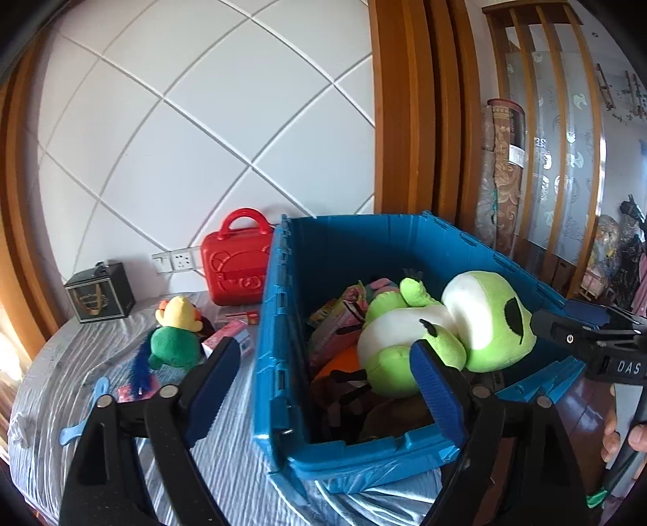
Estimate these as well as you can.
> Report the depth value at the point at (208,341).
About 0.505 m
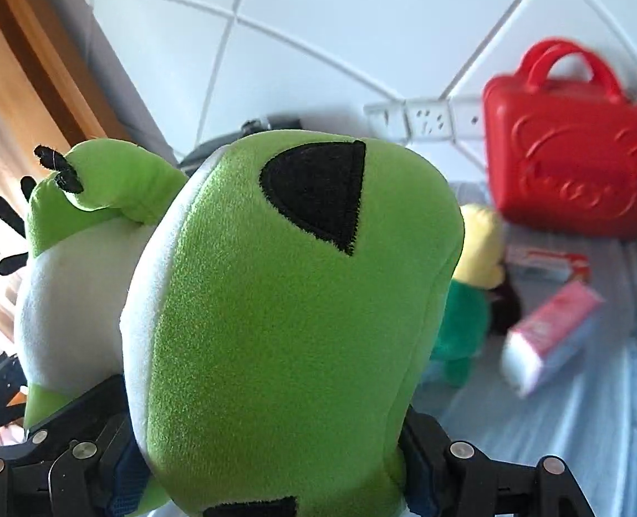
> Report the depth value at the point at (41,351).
About 0.101 m
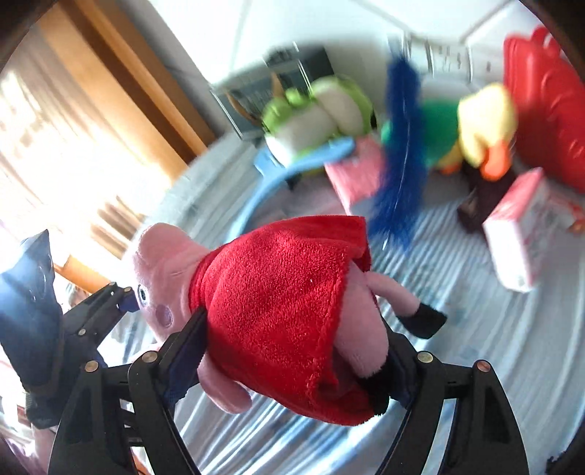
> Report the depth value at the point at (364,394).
About 0.084 m
